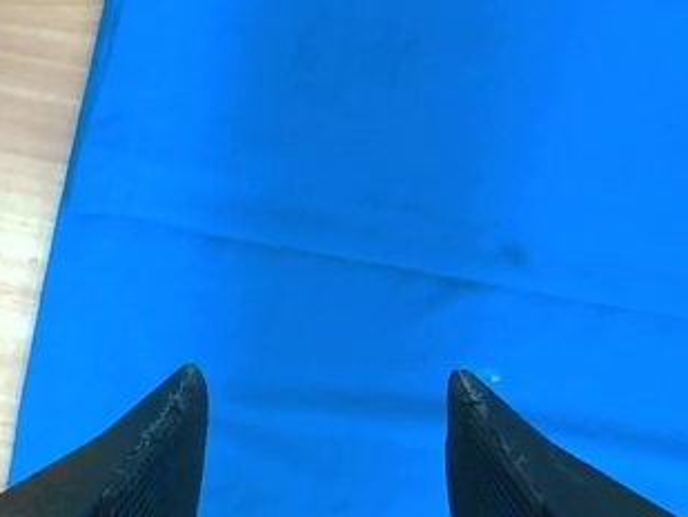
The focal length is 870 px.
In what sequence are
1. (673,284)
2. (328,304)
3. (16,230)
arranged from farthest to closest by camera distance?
1. (673,284)
2. (328,304)
3. (16,230)

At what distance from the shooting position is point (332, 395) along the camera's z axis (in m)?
0.334

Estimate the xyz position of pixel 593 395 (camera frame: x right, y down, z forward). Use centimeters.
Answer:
(10.1, 5.6, 35.3)

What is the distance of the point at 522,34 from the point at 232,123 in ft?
0.371

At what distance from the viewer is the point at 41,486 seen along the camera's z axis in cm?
9.3

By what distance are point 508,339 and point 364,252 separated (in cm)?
6.9

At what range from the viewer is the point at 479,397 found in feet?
0.425

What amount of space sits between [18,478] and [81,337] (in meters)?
0.058

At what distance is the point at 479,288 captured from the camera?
0.338 metres

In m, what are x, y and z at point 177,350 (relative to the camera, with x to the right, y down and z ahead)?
(-0.062, 0.034, 0.320)

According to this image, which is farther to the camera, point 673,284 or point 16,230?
point 673,284

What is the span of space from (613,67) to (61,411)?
0.802 feet

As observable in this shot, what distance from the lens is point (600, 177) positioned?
0.340 meters

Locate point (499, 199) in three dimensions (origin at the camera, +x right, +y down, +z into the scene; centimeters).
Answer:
(5.9, -2.2, 33.4)

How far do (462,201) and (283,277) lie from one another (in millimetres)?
73

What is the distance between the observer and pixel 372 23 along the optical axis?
0.315 meters

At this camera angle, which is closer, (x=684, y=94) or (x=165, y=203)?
(x=165, y=203)

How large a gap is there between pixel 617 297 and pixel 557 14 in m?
0.113

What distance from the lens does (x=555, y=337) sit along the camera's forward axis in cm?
34.7

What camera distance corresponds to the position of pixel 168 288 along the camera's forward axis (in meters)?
0.316

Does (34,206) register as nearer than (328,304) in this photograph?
Yes

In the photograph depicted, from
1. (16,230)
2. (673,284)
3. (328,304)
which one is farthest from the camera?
(673,284)

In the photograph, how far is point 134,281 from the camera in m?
0.313
